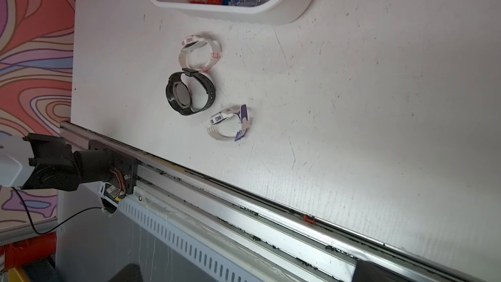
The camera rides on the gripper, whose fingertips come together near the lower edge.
Projected onto the approach axis, the distance from the fingertips to the black watch at (178,96) comes to 27.3 cm.
To be in line with the black watch at (178,96), the fingertips should slide 11.4 cm to the left.
